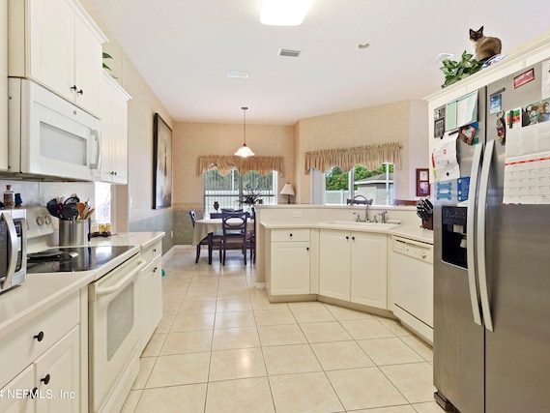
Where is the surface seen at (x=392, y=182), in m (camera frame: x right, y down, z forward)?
(2.21, -0.45, 5.59)

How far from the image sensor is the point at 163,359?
88.9 inches

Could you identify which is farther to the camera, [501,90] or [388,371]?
[388,371]

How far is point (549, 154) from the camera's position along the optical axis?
110 centimetres

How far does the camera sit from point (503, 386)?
132 cm

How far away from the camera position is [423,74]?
4147mm

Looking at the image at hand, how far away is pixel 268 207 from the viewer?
395 centimetres

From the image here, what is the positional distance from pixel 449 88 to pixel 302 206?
2.41 meters

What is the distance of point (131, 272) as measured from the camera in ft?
5.93

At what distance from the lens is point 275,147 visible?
7.08 m

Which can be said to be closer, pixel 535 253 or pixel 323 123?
pixel 535 253

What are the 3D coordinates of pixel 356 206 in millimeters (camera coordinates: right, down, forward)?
(1008, 0, 3709)

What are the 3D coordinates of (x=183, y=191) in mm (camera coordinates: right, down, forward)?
(-2089, -330, 6838)

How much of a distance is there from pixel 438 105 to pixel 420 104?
149 inches

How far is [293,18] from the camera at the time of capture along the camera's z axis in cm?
262

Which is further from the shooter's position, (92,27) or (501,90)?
(92,27)

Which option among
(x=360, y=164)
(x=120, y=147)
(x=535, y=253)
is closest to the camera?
(x=535, y=253)

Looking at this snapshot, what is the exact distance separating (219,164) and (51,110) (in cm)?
536

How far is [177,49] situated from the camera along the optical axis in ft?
11.3

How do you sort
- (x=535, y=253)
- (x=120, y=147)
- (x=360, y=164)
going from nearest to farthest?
(x=535, y=253) → (x=120, y=147) → (x=360, y=164)

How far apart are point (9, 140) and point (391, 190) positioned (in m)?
5.48

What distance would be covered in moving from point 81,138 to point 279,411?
201 centimetres

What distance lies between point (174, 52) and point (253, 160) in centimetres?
355
